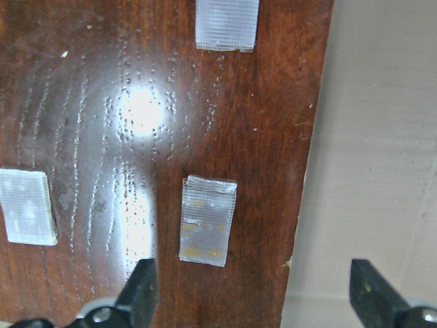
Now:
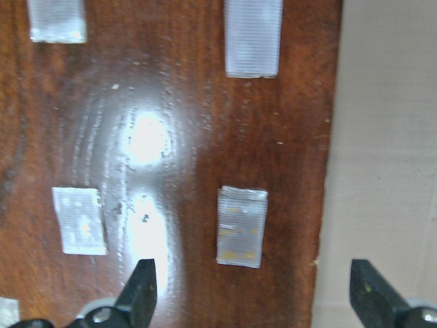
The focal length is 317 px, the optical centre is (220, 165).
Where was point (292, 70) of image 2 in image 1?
[272, 44]
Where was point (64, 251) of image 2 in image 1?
[8, 239]
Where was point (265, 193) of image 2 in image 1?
[235, 185]
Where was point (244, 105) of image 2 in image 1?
[215, 83]
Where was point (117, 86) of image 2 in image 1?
[67, 54]
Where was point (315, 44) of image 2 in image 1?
[301, 14]
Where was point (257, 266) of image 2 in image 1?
[223, 264]
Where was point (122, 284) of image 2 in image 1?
[75, 277]
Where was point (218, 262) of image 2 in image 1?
[181, 258]
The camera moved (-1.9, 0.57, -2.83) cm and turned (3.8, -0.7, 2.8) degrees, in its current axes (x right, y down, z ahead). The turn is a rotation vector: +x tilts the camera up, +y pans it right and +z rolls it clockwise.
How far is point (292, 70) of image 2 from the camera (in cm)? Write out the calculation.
Same point in image 1: (272, 44)
Lens distortion: small
With the camera's turn undone = (272, 44) rotated by (-3.8, 0.7, -2.8) degrees = (269, 65)
Disparity in x = 269 - 292 = -23 px
Pixels from centre = 269 - 220 = 49 px
Depth = (focal length * move right - pixels from centre * move ahead) / disparity = (317 * (-1.9) - 49 * (-2.83)) / (-23) = (-602.3 - (-138.67)) / (-23) = -463.63 / (-23) = 20.2 cm
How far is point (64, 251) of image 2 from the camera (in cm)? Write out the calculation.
Same point in image 1: (8, 239)
Lens distortion: small
With the camera's turn undone = (8, 239) rotated by (-3.8, 0.7, -2.8) degrees = (14, 271)
Disparity in x = 14 - 64 = -50 px
Pixels from centre = 14 - 220 = -206 px
Depth = (focal length * move right - pixels from centre * move ahead) / disparity = (317 * (-1.9) - (-206) * (-2.83)) / (-50) = (-602.3 - 582.98) / (-50) = -1185.28 / (-50) = 23.7 cm
